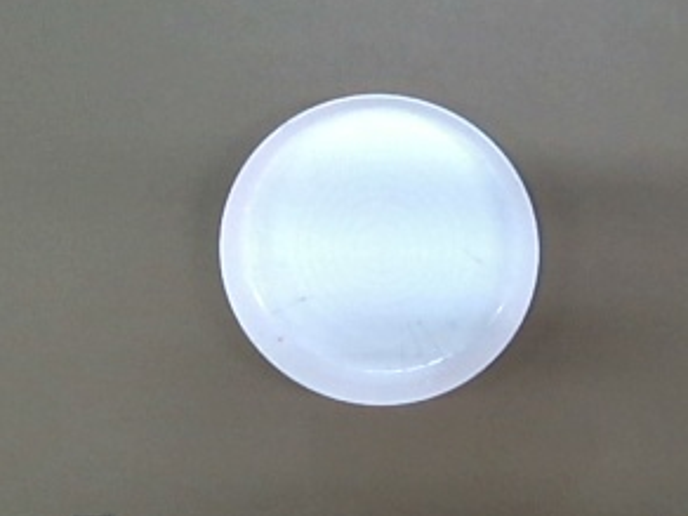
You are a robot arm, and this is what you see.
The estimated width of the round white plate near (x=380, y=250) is 18.5 cm.
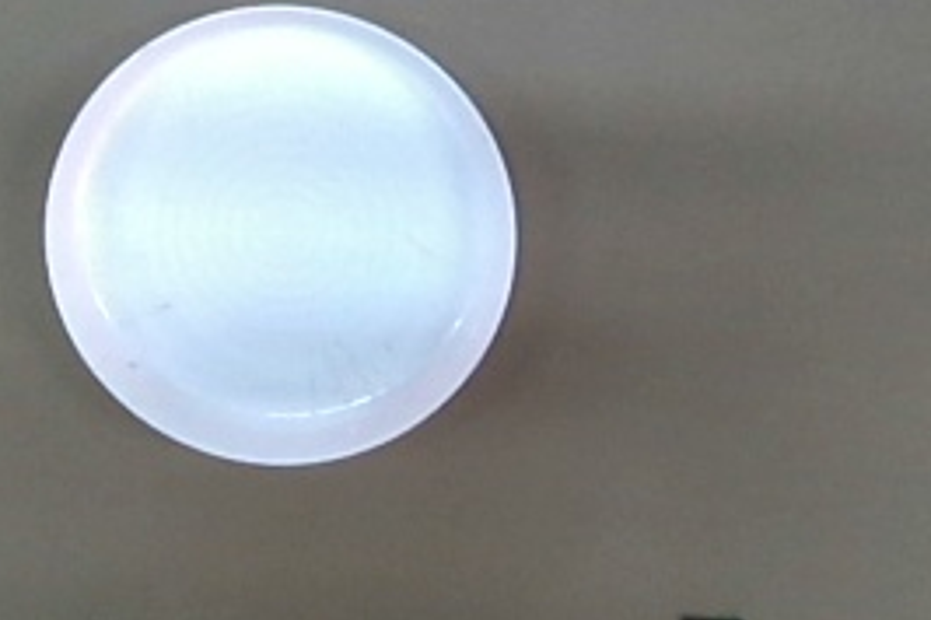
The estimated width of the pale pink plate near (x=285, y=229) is 18.8 cm.
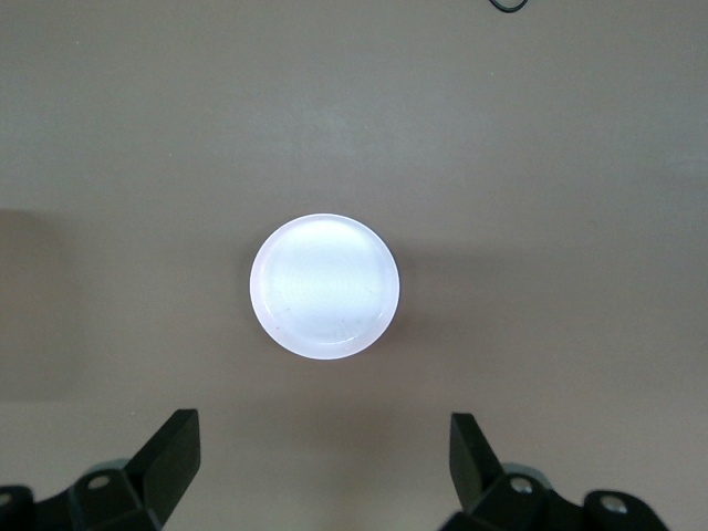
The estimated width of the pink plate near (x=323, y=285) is 18.6 cm.
